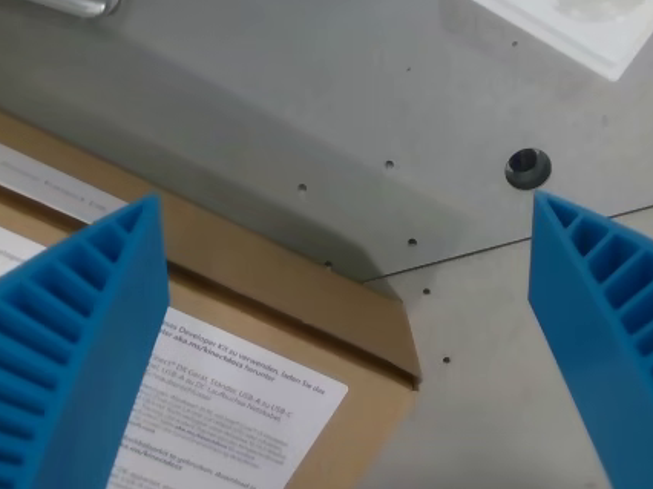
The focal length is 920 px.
Q: What distance separates the worktop located at (x=308, y=32) from the camera, in mm?
A: Looks like 344mm.
Q: Where in the image do you see a white printed label, and how far from the camera (in mm)?
A: (x=209, y=446), 358mm
